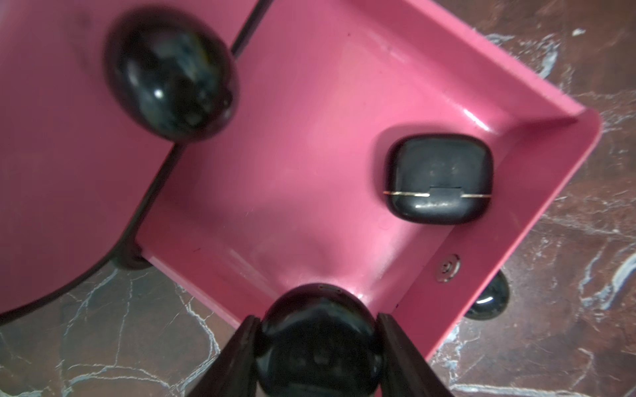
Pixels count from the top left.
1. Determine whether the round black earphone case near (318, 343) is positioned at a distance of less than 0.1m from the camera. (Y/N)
Y
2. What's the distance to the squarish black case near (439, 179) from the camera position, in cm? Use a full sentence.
Along the camera's viewing axis, the squarish black case near (439, 179) is 10.8cm out.
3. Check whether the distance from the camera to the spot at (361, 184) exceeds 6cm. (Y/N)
Y
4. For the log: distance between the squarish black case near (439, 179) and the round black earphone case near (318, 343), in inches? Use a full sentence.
Between the squarish black case near (439, 179) and the round black earphone case near (318, 343), the distance is 3.4in.
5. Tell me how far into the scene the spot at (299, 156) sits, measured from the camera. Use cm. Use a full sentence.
From the lens, the spot at (299, 156) is about 13.8cm away.
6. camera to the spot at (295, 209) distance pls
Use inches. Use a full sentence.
The spot at (295, 209) appears at a camera distance of 5.5in.
